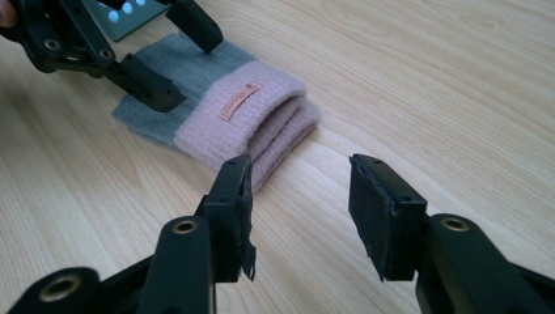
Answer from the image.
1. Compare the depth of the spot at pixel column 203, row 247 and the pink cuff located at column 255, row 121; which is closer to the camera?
The spot at pixel column 203, row 247.
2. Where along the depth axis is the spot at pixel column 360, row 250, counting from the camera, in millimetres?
165 millimetres.
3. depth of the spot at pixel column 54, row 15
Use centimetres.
15.3 centimetres.
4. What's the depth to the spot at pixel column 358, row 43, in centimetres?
24.8 centimetres.
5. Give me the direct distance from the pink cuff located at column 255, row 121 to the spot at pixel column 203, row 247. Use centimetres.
11.0 centimetres.
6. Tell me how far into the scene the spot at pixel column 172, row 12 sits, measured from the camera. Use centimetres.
20.1 centimetres.
